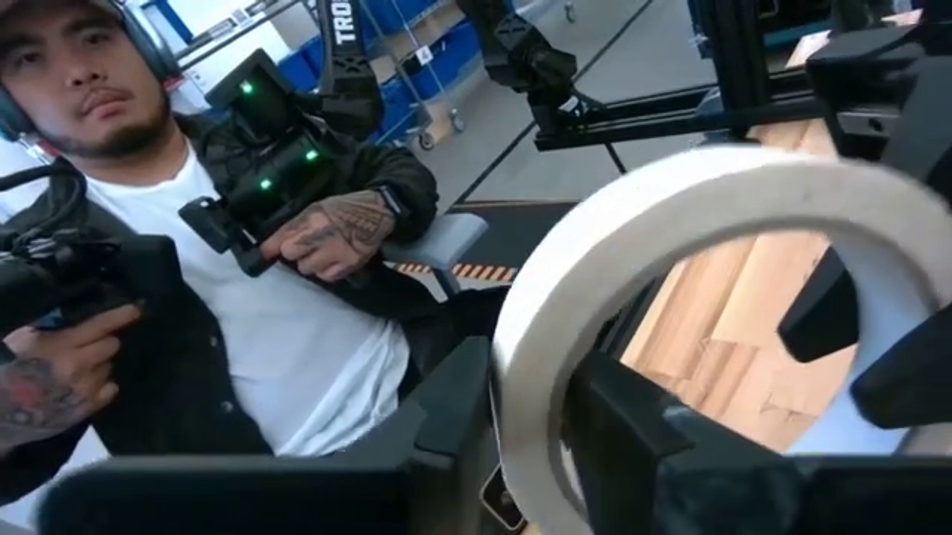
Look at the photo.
Does the white tape roll appear on the right-hand side relative to the gripper? Yes or no?
=> yes
For the tool to point directly at the white tape roll, does it move up or down in the camera picture?
=> up
